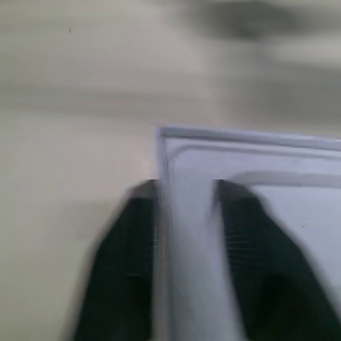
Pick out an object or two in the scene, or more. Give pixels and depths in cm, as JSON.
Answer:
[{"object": "box wall", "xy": [273, 142], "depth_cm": 13.4}]

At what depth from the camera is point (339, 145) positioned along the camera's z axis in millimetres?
143

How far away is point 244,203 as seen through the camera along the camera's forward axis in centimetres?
8.1

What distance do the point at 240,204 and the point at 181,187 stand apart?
0.037m

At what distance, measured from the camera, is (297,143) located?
137 mm

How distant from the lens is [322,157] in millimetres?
136

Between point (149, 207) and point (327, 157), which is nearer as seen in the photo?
point (149, 207)

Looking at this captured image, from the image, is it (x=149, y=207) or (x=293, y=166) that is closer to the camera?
(x=149, y=207)

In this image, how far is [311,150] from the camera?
0.449 feet

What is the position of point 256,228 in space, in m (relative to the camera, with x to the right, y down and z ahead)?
(0.022, 0.015, 0.072)

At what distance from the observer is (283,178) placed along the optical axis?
0.126 meters

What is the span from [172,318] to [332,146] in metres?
0.114

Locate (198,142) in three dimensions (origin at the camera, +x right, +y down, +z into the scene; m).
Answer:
(0.013, -0.013, 0.131)

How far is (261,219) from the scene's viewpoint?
0.075 metres

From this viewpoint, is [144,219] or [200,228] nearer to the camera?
[144,219]

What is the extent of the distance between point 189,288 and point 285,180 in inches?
2.67

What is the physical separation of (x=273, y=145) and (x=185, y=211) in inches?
2.27

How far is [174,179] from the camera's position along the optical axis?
4.57 inches
